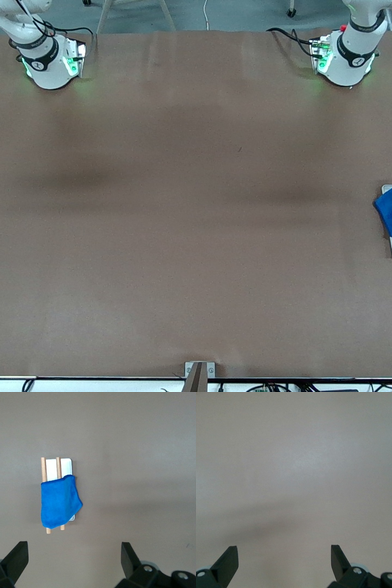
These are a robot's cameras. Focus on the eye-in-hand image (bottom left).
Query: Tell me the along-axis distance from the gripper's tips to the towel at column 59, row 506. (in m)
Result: Roughly 0.350 m
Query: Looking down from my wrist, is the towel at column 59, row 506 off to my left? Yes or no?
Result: Yes
